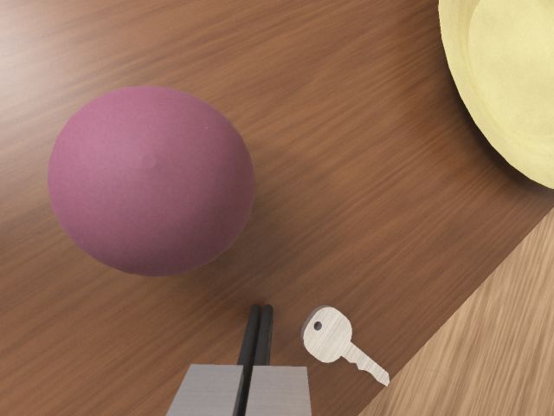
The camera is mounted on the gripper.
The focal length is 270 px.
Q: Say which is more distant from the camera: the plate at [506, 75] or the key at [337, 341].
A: the plate
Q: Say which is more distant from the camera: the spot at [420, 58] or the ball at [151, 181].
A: the spot at [420, 58]
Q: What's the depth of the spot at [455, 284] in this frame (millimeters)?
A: 149 mm
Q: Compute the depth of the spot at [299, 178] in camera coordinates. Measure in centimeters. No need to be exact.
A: 13 cm
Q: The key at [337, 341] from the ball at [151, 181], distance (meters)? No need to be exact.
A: 0.11 m
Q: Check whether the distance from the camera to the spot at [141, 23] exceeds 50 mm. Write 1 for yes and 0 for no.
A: 1
